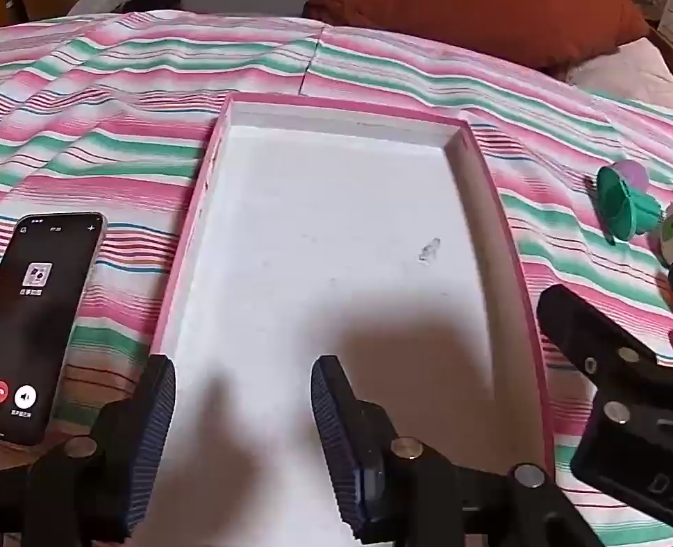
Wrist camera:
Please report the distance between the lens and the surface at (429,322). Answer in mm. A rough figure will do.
232 millimetres
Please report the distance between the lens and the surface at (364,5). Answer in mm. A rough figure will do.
487 millimetres
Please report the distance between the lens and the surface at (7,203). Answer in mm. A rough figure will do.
238 millimetres
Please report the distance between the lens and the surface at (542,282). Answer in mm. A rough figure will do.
254 millimetres
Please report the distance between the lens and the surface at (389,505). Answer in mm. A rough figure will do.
72 millimetres
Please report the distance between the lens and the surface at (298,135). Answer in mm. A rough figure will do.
304 millimetres
